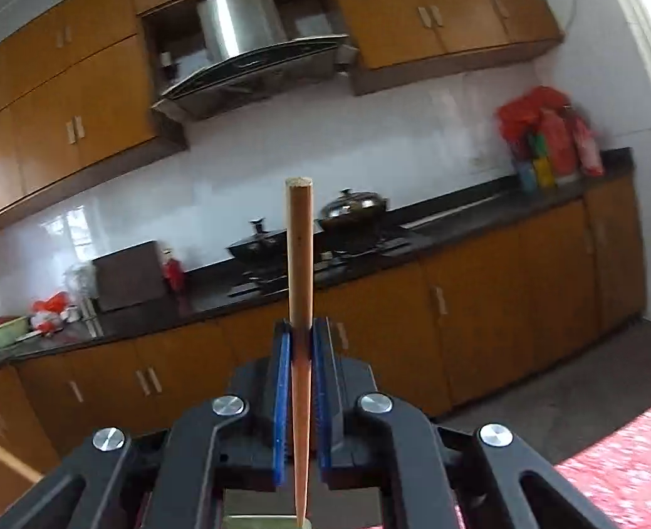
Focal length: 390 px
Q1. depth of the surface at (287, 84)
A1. 1.73m

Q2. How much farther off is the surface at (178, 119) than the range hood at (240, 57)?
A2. 0.35m

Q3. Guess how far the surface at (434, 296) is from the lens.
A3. 1.42m

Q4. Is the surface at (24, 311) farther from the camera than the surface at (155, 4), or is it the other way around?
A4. The surface at (24, 311)

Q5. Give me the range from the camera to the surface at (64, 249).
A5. 1.92m

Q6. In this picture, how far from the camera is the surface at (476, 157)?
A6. 1.92m

